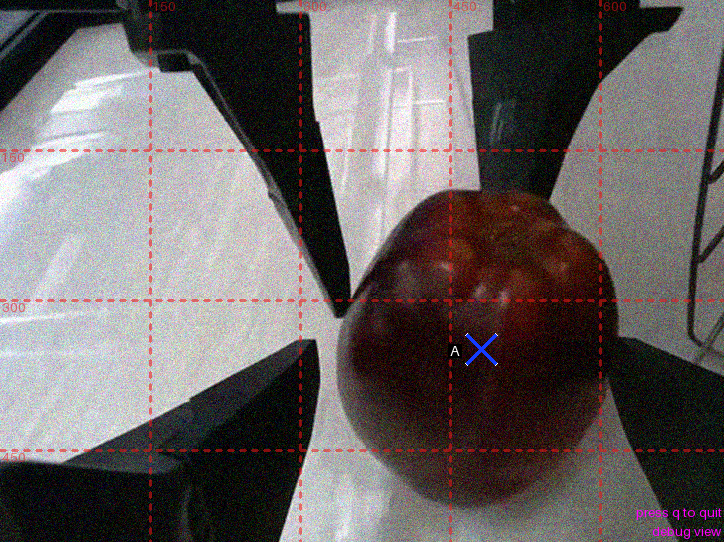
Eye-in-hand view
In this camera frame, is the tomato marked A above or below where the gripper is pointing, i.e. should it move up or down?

Up.

